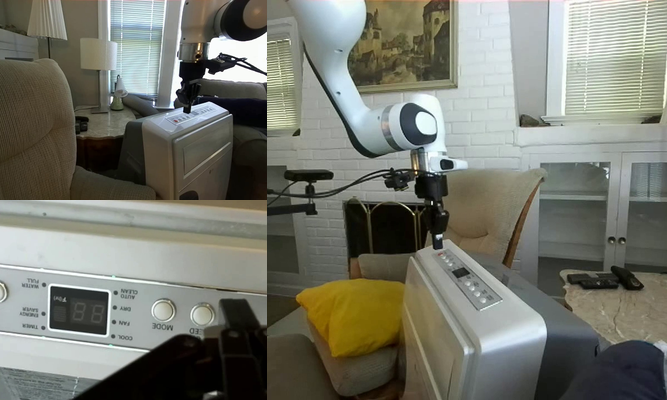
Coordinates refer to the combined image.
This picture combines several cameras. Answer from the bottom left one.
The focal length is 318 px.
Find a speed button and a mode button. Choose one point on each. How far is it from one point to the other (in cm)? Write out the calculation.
Speed button: pixel (202, 314), depth ≈ 20.6 cm
Mode button: pixel (163, 310), depth ≈ 20.8 cm
Gap across the image ≈ 2.6 cm
Depth gap = 20.8 − 20.6 = 0.2 cm
Straight-line distance = √(gap across the image² + depth gap²) = √(2.6² + 0.2²) = 2.6 cm
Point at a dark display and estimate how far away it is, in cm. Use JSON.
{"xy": [79, 310], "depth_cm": 21.4}
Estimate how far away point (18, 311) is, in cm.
21.8
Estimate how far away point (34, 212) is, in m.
0.222
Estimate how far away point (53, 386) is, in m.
0.267
